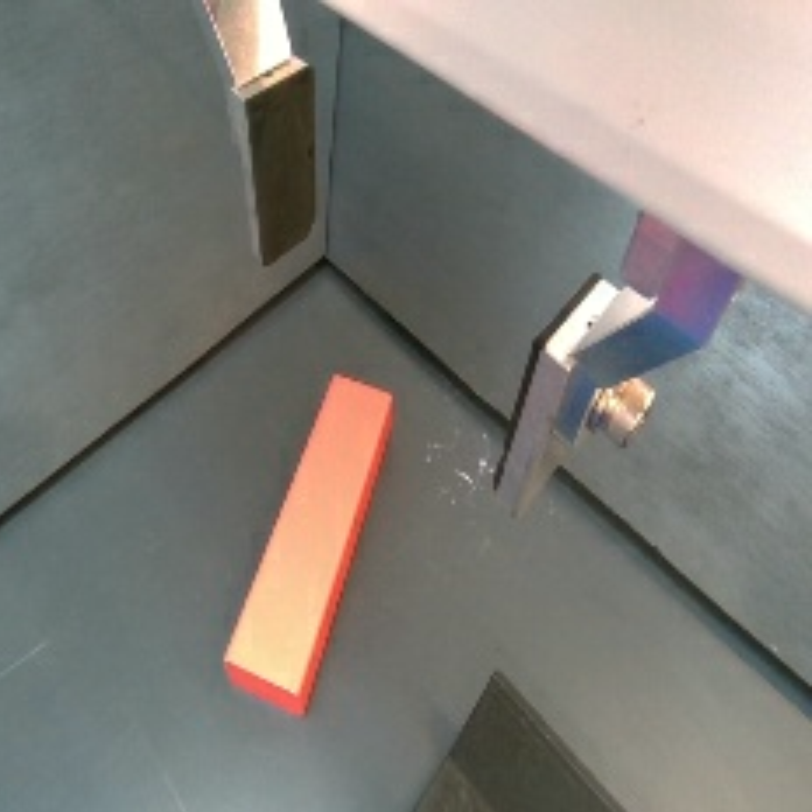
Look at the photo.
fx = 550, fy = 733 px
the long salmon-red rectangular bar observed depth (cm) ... 29
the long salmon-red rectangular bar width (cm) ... 4
